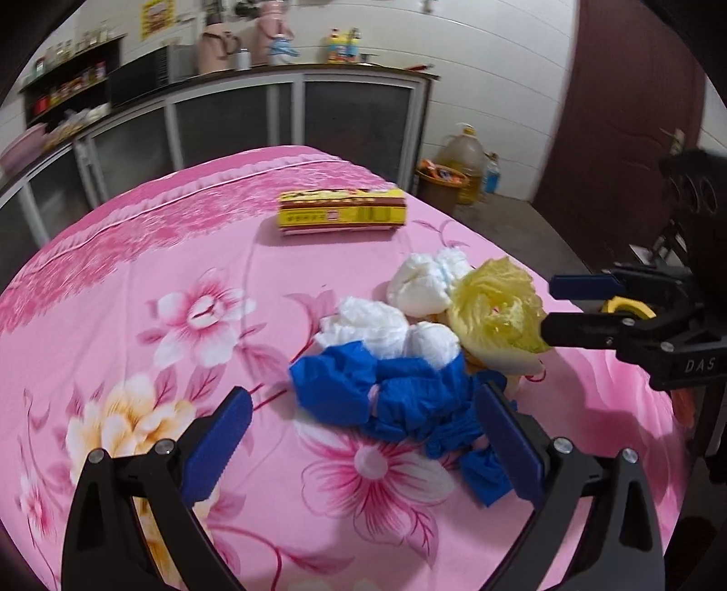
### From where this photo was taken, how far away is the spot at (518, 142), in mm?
~1477 mm

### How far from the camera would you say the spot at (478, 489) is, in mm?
~121 mm

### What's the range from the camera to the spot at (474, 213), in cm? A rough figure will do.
~152 cm

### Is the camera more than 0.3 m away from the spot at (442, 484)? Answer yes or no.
no

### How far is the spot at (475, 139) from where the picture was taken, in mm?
~1350 mm

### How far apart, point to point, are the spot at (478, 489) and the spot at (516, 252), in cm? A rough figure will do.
~144 cm

